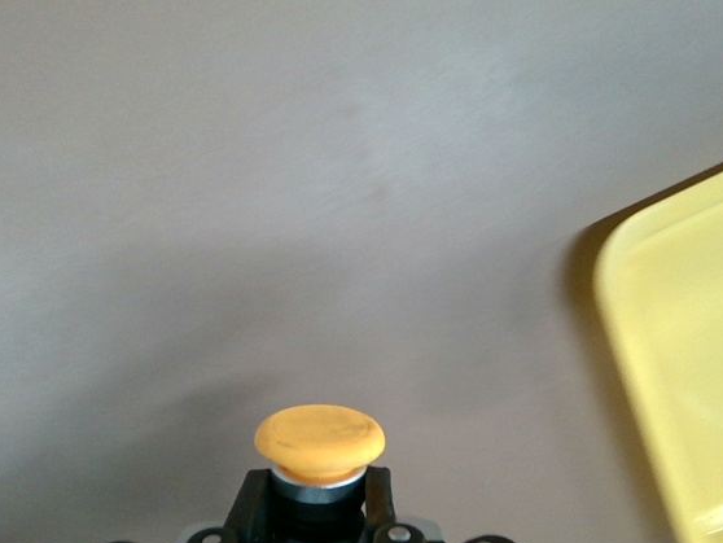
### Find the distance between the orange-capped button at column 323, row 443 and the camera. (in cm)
The camera is 14.4 cm from the orange-capped button at column 323, row 443.

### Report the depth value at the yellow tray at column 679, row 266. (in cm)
Approximately 31.0 cm.

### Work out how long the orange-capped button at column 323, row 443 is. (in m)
0.038 m.

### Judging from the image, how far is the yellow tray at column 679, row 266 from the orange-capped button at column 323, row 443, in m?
0.278 m or so.

